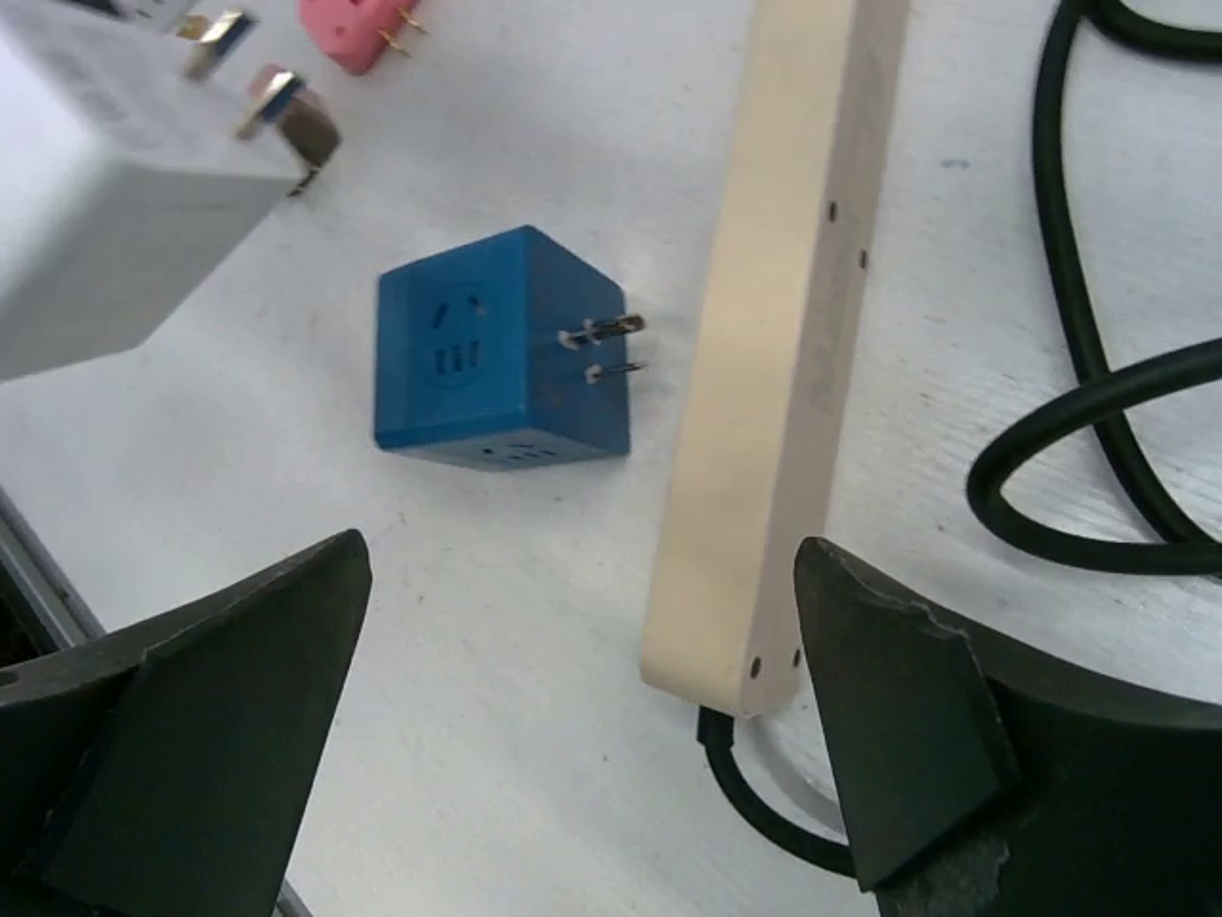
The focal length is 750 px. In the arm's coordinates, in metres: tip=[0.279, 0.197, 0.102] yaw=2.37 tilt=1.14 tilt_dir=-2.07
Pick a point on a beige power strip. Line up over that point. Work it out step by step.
Beige power strip: pixel (764, 365)
Going straight down, the gripper lands at: (675, 564)
Gap right in the image ~ 0.025 m
Gap up in the image ~ 0.048 m
Image right, in the arm's axes = (cos(yaw), sin(yaw)) = (cos(2.37), sin(2.37)) = (-0.717, 0.697)
Image up, in the arm's axes = (-sin(yaw), cos(yaw)) = (-0.697, -0.717)
Move = gap right * image right + gap up * image up = 0.025 * (-0.717, 0.697) + 0.048 * (-0.697, -0.717) = (-0.051, -0.017) m
Goal = tip + move = (0.279, 0.197) + (-0.051, -0.017) = (0.228, 0.180) m
Distance to move = sqrt((-0.051)**2 + (-0.017)**2) = 0.054 m
Lined up to begin with (within 0.02 m)? 0.054 >= 0.02, so no
